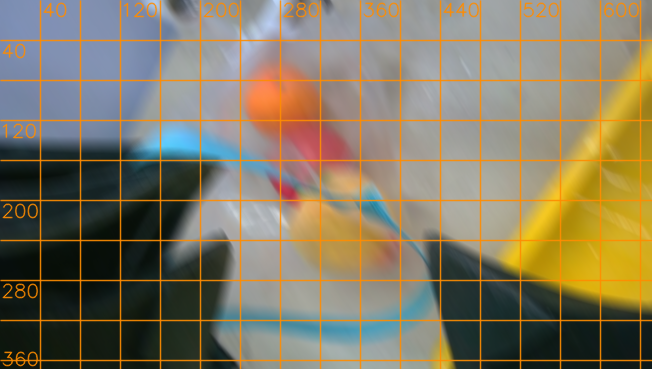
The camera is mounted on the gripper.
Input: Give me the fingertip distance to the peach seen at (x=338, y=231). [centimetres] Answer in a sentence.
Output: The distance from the fingertips to the peach seen at (x=338, y=231) is 6.6 centimetres.
